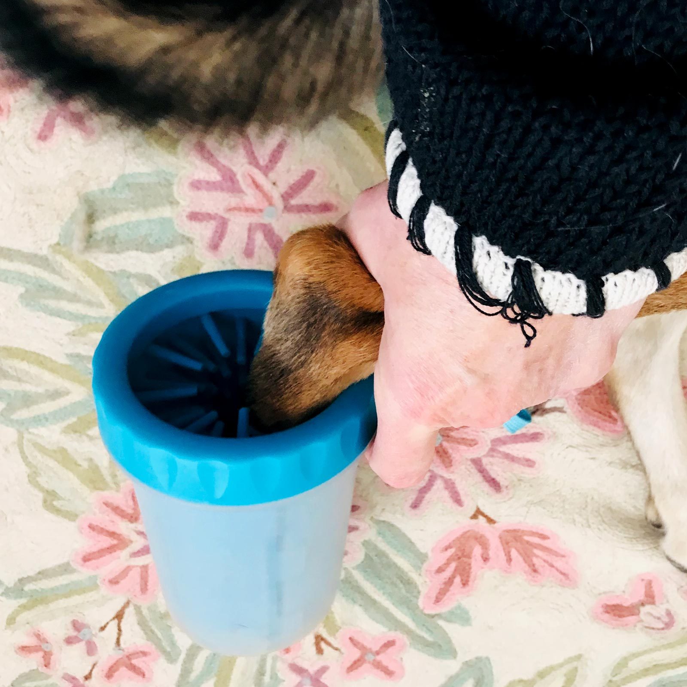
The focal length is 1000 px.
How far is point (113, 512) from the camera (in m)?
0.43
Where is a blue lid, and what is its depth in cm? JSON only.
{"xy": [169, 396], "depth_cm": 32.9}
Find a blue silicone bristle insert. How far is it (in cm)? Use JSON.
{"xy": [200, 374], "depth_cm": 35.4}
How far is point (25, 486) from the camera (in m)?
0.42
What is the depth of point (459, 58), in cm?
22.8
